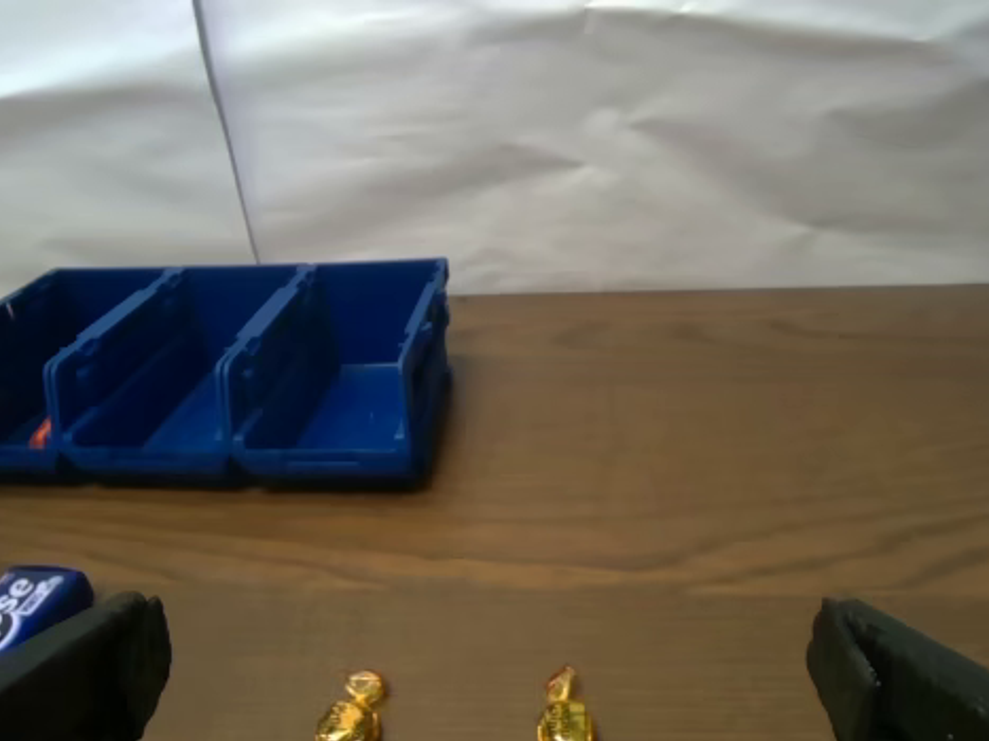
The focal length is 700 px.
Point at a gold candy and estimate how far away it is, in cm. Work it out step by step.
Pixel: (352, 727)
Edges: (324, 714), (377, 719)
Apparent span = sqrt((377 - 324)**2 + (719 - 714)**2) = 53 px
Actual span ~ 2.0 cm
Depth = focal length * actual span / apparent span = 700 * 2.0 / 53 = 26.4 cm
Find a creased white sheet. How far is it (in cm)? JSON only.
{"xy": [26, 157], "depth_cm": 58.9}
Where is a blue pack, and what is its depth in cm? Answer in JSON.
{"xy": [37, 595], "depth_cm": 30.0}
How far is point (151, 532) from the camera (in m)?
0.368
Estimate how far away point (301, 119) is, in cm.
54.2
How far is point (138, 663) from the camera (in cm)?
8.8
